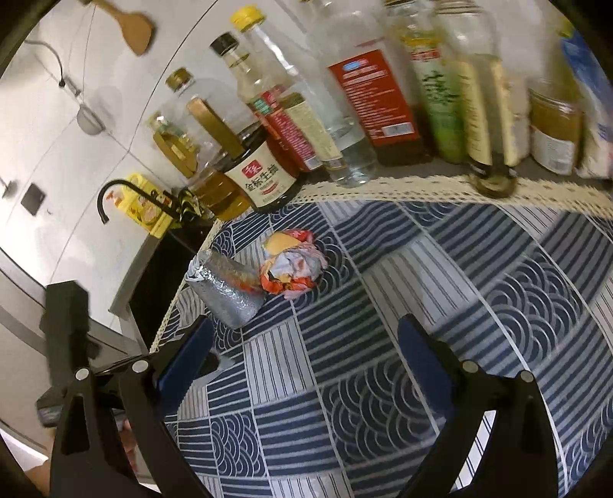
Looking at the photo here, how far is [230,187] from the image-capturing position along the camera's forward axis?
1.255 ft

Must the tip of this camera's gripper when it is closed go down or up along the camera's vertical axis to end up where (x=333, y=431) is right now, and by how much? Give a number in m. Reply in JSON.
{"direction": "down", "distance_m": 0.098}

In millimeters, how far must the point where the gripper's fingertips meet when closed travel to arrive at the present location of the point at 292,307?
107

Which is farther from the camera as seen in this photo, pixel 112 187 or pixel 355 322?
pixel 112 187

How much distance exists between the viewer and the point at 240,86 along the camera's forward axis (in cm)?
23.3

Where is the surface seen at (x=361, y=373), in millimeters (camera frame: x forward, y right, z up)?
(158, 44, -91)

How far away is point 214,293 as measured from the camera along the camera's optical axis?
0.733ft

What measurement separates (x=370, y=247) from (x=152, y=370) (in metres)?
0.200

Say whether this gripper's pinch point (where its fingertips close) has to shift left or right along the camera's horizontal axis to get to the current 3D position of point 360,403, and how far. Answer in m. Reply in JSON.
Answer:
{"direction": "right", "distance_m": 0.041}

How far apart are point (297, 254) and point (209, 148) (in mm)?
263

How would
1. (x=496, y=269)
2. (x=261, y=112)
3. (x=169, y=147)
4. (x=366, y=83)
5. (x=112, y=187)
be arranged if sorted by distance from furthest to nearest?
(x=112, y=187) > (x=169, y=147) > (x=261, y=112) > (x=366, y=83) > (x=496, y=269)

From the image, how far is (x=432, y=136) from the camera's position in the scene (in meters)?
0.205

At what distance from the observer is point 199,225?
0.537 m

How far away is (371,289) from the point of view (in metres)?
0.194

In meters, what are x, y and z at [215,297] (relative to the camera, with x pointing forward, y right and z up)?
(0.226, -0.089, -0.044)

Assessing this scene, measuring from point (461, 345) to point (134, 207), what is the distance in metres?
0.891

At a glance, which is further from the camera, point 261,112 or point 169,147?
point 169,147

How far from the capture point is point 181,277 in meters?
0.778

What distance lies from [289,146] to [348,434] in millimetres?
315

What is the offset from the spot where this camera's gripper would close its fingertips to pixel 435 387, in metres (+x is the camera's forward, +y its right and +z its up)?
(-0.062, 0.048, -0.014)

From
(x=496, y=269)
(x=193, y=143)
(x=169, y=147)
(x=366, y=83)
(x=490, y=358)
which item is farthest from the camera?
(x=193, y=143)

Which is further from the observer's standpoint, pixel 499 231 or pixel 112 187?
pixel 112 187

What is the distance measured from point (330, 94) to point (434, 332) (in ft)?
0.785

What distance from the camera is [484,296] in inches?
5.21

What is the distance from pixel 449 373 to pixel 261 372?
0.188 m

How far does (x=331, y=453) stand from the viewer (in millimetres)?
129

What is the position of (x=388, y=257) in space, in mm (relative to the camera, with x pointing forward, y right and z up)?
(201, 75, -3)
